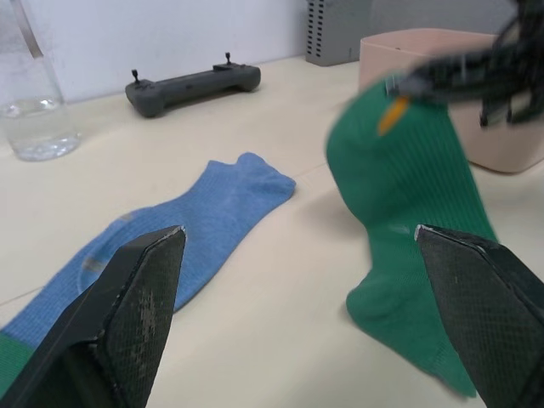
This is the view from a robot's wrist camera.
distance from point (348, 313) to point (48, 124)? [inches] about 14.1 in
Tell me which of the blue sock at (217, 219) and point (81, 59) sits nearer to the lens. the blue sock at (217, 219)
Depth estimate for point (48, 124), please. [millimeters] about 359 mm
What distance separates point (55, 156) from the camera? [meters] about 0.377 m
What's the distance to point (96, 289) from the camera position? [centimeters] about 6.4 cm
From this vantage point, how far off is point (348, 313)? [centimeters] about 20.2 cm
